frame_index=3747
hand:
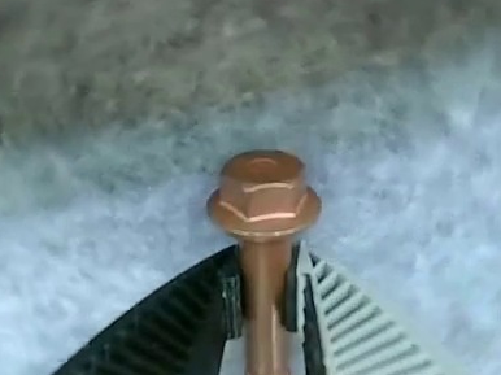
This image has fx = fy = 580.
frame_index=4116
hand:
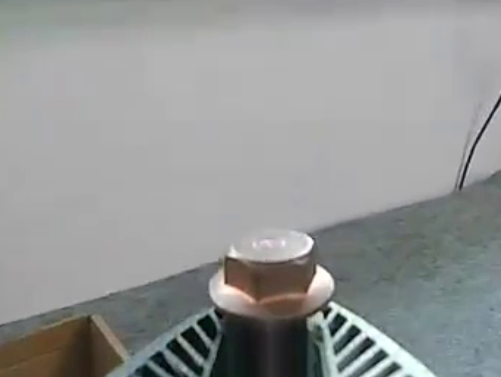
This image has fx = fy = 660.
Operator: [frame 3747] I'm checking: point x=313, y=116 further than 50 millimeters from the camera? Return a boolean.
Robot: True
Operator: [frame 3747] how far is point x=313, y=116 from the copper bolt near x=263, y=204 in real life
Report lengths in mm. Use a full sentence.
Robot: In the real scene, the copper bolt near x=263, y=204 and point x=313, y=116 are separated by 19 millimeters, point to point.
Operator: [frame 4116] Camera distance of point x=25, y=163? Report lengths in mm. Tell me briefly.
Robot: Point x=25, y=163 has a depth from the camera of 440 millimeters.
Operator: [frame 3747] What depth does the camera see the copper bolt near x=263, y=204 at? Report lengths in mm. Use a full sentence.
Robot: The z-distance from the camera to the copper bolt near x=263, y=204 is 100 millimeters.
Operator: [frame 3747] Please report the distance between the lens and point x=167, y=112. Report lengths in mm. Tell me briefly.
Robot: From the lens, point x=167, y=112 is about 107 millimeters away.
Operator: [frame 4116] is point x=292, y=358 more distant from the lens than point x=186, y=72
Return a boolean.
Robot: False
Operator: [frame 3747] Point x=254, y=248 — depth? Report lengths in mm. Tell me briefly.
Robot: Point x=254, y=248 appears at a camera distance of 108 millimeters.
